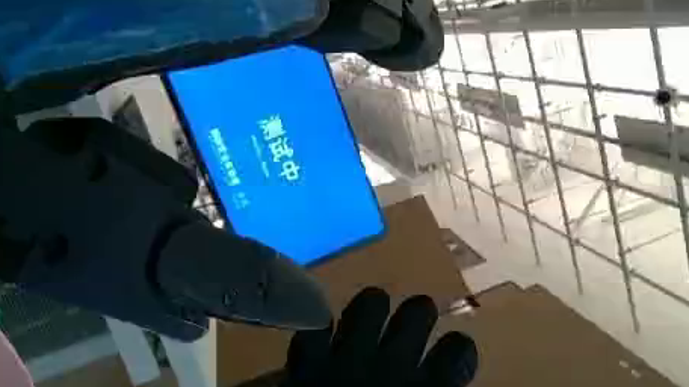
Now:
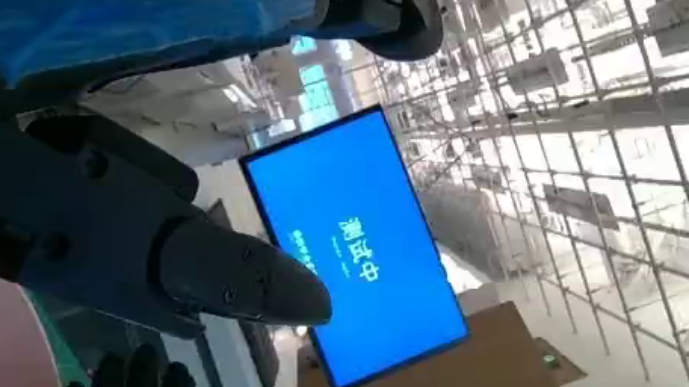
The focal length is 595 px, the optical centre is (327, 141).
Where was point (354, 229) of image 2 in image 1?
[274, 127]
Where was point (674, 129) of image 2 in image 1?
[584, 33]
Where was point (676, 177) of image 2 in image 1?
[581, 80]
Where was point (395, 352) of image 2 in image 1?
[314, 250]
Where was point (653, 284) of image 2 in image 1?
[550, 179]
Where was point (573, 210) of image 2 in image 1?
[483, 109]
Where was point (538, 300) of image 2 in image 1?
[446, 193]
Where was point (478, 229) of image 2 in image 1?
[392, 125]
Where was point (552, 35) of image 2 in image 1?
out of view
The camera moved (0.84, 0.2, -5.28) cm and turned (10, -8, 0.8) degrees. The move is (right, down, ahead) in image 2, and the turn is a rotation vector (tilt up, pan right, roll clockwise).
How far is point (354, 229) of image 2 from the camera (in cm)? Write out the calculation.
In image 1: (274, 127)
Lens distortion: small
Corrected for the turn = (274, 127) rotated by (-10, 8, -0.8) degrees = (358, 232)
Parallax in x = 358 - 354 = 4 px, too small to triangulate
Depth ≈ 142.5 cm
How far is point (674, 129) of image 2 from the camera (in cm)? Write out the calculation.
In image 1: (584, 33)
Lens distortion: small
Corrected for the turn = (584, 33) rotated by (-10, 8, -0.8) degrees = (683, 130)
Parallax in x = 683 - 674 = 9 px, too small to triangulate
Depth ≈ 345.4 cm
